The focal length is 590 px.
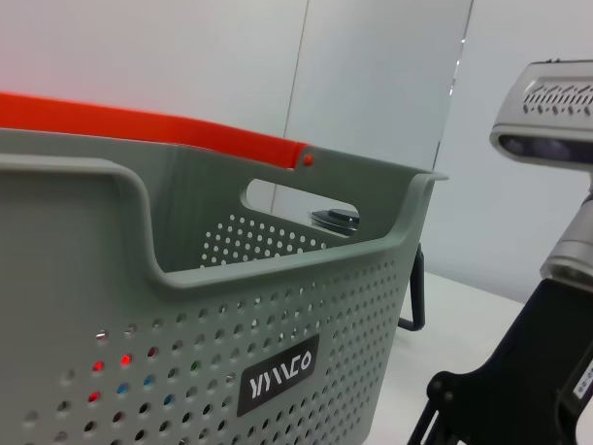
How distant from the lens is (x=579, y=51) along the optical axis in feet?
2.78

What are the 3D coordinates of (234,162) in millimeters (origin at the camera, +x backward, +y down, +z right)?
(-497, -50, -52)

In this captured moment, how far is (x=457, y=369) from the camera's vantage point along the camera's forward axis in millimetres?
578

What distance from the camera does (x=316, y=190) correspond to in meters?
0.46

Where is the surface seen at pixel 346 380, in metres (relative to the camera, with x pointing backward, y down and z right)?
(-0.331, 0.088, 0.028)

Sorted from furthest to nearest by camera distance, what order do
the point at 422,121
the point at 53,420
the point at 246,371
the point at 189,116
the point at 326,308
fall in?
the point at 422,121 → the point at 189,116 → the point at 326,308 → the point at 246,371 → the point at 53,420

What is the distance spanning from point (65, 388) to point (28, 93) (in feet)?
0.96

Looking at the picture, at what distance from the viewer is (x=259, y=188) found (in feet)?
2.12

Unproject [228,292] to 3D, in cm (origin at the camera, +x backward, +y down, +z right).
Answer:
(-21.8, 2.6, -2.5)

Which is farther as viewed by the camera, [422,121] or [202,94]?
[422,121]

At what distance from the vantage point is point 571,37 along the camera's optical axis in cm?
85.1

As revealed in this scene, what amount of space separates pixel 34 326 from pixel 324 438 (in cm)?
20.6

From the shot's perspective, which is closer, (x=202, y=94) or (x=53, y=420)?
(x=53, y=420)

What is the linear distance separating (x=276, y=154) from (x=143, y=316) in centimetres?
30.5

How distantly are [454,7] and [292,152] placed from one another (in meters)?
0.54

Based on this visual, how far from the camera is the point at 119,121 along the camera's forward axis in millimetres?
461

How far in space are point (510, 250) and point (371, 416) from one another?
0.60 meters

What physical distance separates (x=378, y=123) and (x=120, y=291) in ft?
2.18

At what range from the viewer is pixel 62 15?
0.42 meters

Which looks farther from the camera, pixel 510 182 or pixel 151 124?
pixel 510 182

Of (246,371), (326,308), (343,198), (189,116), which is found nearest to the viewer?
(246,371)

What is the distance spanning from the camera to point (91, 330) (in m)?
0.17

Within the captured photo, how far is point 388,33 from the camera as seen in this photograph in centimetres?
76.3
